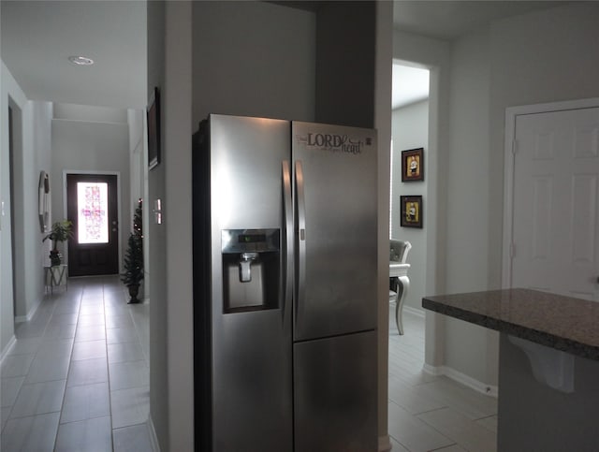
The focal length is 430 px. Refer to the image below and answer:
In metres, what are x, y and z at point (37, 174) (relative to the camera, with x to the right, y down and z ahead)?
(-3.95, -0.78, 6.55)

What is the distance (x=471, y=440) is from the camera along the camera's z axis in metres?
2.63

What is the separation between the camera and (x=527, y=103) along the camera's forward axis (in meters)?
3.14

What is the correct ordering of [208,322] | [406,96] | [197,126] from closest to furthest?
1. [208,322]
2. [197,126]
3. [406,96]

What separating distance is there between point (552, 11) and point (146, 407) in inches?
156

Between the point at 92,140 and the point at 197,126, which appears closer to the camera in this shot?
the point at 197,126

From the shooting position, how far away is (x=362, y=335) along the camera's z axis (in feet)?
7.53

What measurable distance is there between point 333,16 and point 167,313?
197 centimetres

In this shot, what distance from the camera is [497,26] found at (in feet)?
10.6

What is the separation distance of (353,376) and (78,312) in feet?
15.9

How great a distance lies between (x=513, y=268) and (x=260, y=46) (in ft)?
7.82

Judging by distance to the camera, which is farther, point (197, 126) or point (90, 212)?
point (90, 212)

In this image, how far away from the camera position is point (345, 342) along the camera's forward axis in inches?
88.4

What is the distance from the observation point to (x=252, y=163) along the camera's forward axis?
2.00 metres

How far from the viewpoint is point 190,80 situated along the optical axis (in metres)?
2.00

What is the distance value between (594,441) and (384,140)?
1665mm

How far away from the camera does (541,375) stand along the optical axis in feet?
4.25

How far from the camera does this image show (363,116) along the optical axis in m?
2.46

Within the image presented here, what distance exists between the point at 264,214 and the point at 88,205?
27.3ft

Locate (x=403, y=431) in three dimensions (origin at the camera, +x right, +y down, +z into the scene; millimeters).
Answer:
(657, 1297, 2736)

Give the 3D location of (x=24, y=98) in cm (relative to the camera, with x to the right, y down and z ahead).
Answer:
(-347, -161, 548)

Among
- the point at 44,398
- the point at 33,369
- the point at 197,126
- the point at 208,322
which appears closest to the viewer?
the point at 208,322

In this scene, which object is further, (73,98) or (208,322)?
(73,98)
